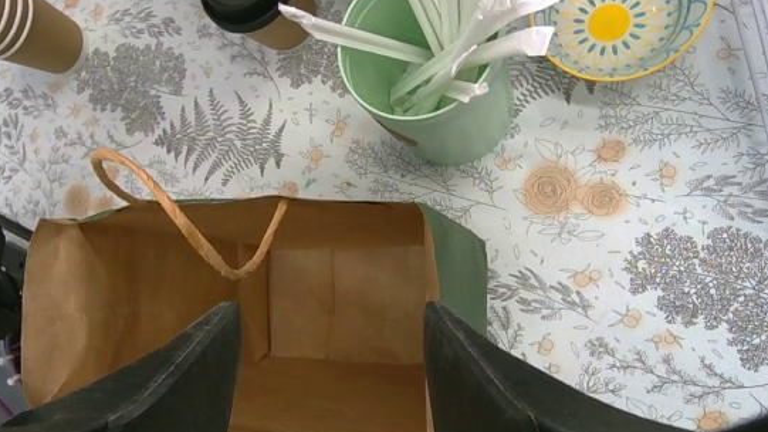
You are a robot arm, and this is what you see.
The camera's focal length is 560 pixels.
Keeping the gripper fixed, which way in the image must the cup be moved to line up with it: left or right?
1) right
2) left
2
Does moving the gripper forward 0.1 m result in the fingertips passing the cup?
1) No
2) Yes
1
